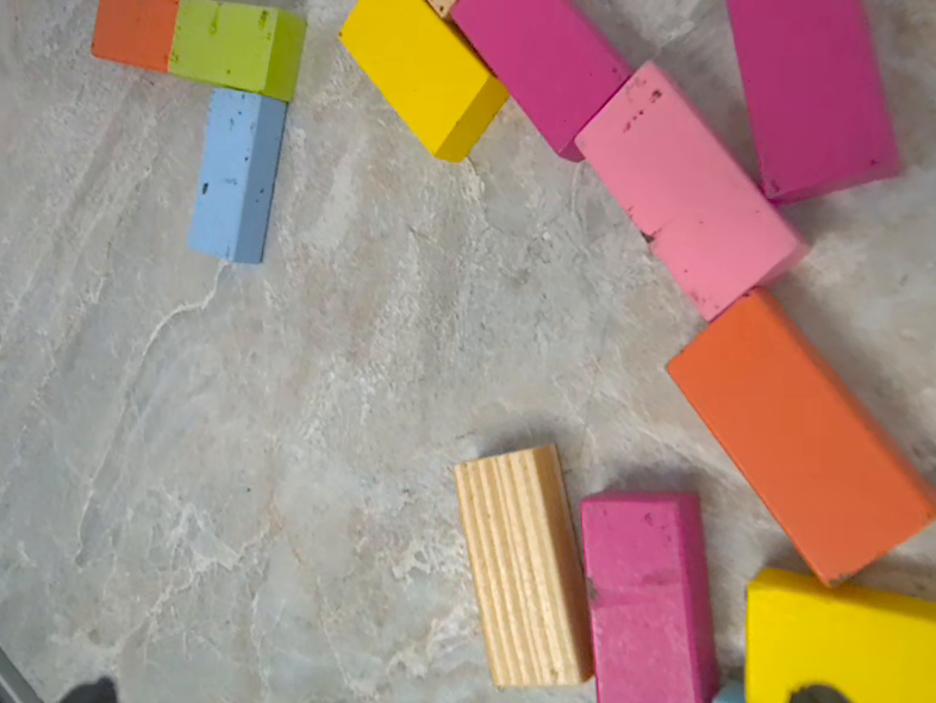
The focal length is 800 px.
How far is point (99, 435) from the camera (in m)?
0.37
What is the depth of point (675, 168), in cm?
20.7
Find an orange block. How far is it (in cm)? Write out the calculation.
Pixel: (830, 474)
Endpoints: (749, 482), (853, 395)
Span in the image = √((853 − 749)² + (482 − 395)²) = 136 px
Actual span ≈ 3.1 cm
Distance = focal length × actual span ÷ span in the image = 800 × 3.1 ÷ 136 = 18.2 cm
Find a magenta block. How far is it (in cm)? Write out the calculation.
Pixel: (640, 529)
Endpoints: (594, 635), (711, 623)
Span in the image = √((711 − 594)² + (635 − 623)²) = 118 px
Actual span ≈ 3.1 cm
Distance = focal length × actual span ÷ span in the image = 800 × 3.1 ÷ 118 = 21.0 cm
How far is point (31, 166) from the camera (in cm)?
41.6
